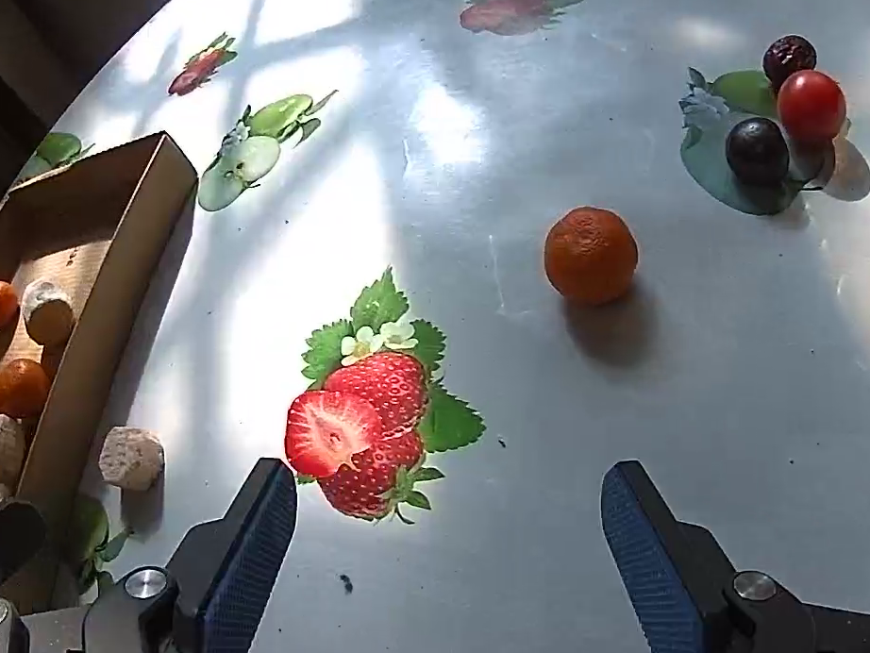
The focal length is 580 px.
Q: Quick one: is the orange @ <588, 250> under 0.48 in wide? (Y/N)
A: N
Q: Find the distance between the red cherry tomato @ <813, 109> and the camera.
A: Around 17.8 cm.
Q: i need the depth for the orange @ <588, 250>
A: It's 17.4 cm away.
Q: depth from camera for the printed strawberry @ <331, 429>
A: 19.9 cm, roughly.
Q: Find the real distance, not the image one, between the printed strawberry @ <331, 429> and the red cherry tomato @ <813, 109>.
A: Estimated: 21.7 cm.
